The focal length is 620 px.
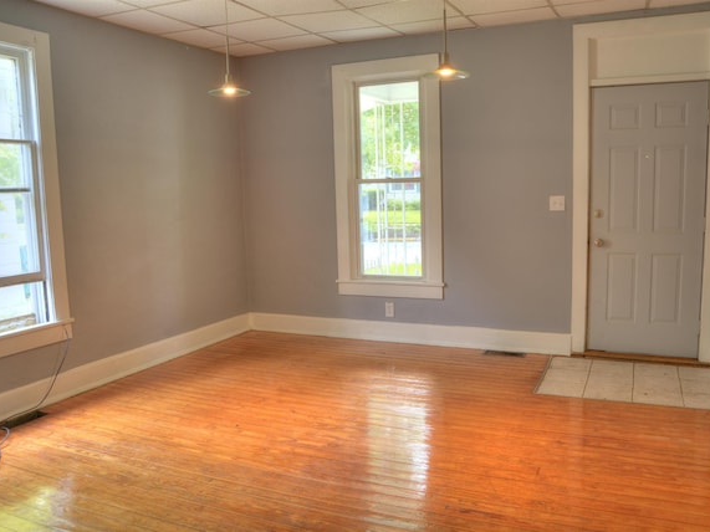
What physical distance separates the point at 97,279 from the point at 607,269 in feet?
12.3

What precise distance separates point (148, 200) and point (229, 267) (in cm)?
116

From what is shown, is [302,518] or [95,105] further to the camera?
[95,105]

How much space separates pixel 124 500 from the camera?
9.31 feet

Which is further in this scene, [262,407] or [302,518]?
[262,407]

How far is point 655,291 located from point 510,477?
7.85 ft

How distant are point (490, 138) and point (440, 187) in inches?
21.8

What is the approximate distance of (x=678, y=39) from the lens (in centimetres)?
434

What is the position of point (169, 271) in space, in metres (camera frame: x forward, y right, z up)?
(5.09, -1.51, -0.05)

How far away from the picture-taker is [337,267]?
5.62 m

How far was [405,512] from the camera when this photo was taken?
264 centimetres

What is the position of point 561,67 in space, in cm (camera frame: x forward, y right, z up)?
(463, 155, 149)

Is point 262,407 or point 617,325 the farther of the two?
point 617,325

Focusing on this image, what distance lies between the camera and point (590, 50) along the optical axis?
15.0ft

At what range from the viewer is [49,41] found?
4.02 meters

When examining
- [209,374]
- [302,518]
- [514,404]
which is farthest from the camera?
[209,374]

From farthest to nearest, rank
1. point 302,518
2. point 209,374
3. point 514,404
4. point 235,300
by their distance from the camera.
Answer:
point 235,300 → point 209,374 → point 514,404 → point 302,518

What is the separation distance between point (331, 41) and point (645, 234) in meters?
2.96

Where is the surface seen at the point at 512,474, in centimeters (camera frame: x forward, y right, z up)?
(295, 75, -99)

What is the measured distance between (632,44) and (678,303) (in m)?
1.92

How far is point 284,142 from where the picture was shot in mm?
5699

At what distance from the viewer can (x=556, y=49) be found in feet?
15.2

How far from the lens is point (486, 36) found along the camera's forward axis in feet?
15.9
